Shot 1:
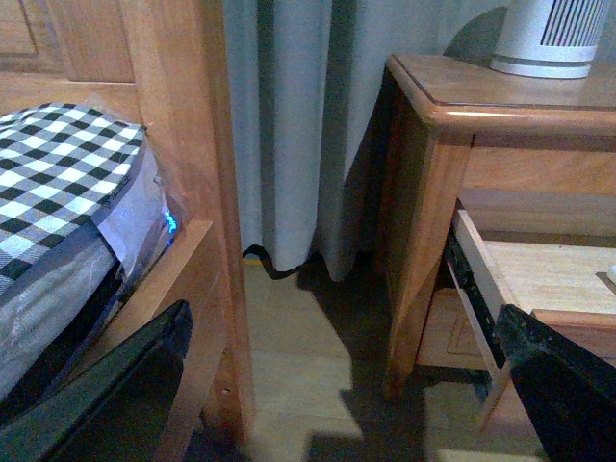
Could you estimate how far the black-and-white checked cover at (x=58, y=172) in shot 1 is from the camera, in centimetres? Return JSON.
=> {"value_cm": 24.2}
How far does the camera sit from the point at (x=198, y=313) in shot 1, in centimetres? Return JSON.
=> {"value_cm": 33.7}
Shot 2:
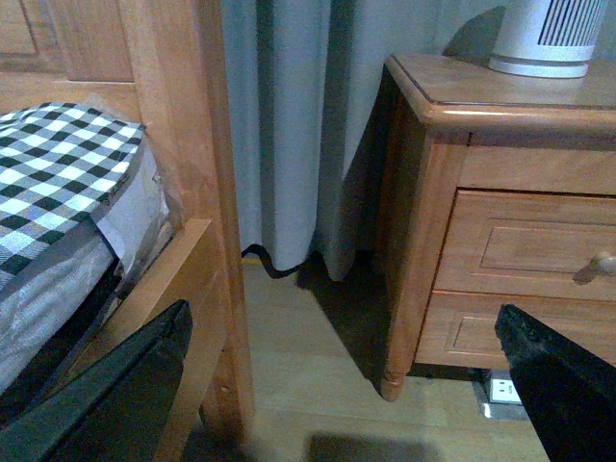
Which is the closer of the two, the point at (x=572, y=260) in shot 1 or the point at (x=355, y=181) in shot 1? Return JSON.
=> {"value": "point at (x=572, y=260) in shot 1"}
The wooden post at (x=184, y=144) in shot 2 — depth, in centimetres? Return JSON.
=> {"value_cm": 32.3}
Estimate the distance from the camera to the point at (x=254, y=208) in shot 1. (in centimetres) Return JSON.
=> {"value_cm": 88.0}
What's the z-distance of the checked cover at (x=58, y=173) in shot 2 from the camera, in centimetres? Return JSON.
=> {"value_cm": 24.0}
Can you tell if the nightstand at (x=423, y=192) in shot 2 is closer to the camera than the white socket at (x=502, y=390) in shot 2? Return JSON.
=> {"value": true}
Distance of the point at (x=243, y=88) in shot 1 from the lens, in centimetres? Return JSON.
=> {"value_cm": 68.7}
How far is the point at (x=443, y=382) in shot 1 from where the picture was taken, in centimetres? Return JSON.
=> {"value_cm": 67.4}
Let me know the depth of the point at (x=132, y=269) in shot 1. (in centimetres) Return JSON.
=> {"value_cm": 25.4}
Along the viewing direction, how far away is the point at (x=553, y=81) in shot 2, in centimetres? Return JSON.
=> {"value_cm": 47.4}
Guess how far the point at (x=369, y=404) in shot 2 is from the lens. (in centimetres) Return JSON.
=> {"value_cm": 64.4}
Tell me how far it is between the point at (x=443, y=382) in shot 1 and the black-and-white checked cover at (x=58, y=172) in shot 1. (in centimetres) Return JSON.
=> {"value_cm": 65.9}
